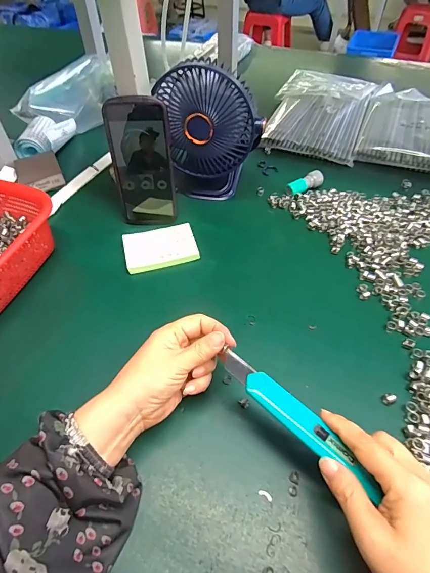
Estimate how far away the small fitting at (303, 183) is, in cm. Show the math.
Opposite edges: (289, 191), (323, 175)
Real size ≈ 6.0 cm
Size in the image = √((323 - 289)² + (191 - 175)²) = 38 px
Focal length ≈ 350 px
Depth = focal length · real size / size in the image = 350 · 6.0 / 38 = 55.3 cm
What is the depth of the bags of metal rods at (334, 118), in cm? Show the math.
Opposite edges: (261, 146), (392, 87)
Real size ≈ 29.1 cm
Size in the image = √((392 - 261)² + (146 - 87)²) = 144 px
Depth = focal length · real size / size in the image = 350 · 29.1 / 144 = 70.7 cm
